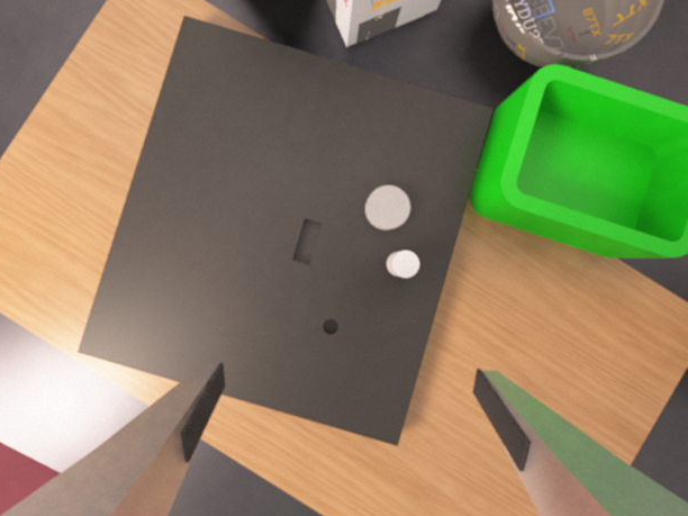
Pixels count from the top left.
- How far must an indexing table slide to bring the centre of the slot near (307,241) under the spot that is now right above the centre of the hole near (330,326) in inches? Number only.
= 2
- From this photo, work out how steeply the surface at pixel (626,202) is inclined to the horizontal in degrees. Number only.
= 0
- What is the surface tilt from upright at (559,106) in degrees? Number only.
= 0
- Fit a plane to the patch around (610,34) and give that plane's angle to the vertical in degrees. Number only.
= 36
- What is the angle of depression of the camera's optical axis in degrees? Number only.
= 86
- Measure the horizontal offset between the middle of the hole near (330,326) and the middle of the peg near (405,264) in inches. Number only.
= 2
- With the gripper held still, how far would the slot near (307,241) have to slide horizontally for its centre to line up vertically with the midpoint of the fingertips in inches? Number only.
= 2
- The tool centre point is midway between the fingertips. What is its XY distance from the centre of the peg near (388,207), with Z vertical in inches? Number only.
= 3
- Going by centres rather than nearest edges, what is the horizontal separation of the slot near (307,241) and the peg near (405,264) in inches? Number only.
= 2
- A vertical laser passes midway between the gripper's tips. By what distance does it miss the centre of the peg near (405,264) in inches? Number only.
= 2
